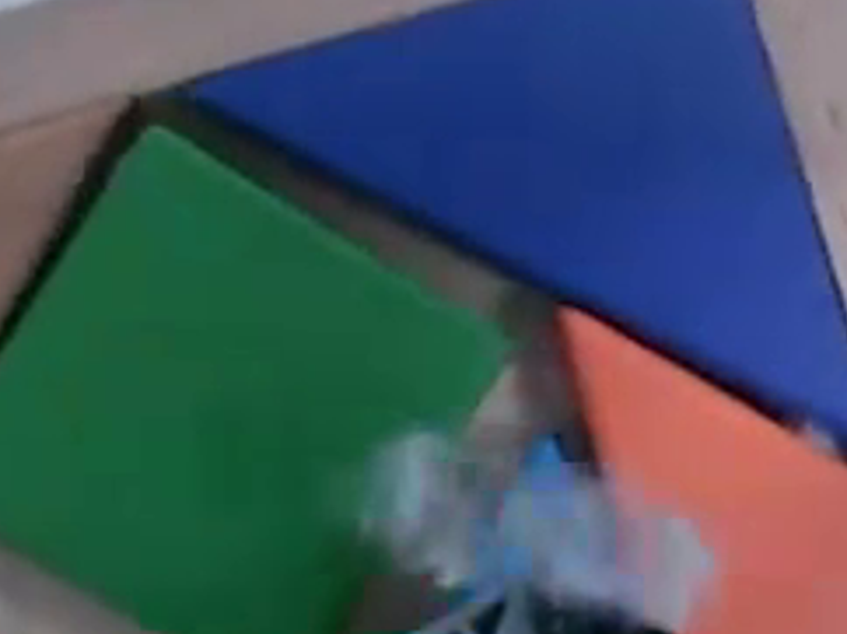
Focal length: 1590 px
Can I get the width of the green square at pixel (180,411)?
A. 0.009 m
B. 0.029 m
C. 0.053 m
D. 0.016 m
B.
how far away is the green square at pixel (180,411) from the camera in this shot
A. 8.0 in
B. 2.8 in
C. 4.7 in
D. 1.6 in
C.
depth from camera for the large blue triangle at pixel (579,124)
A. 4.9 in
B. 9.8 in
A.
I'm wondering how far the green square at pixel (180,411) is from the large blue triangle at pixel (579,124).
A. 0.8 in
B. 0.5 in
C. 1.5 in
C.
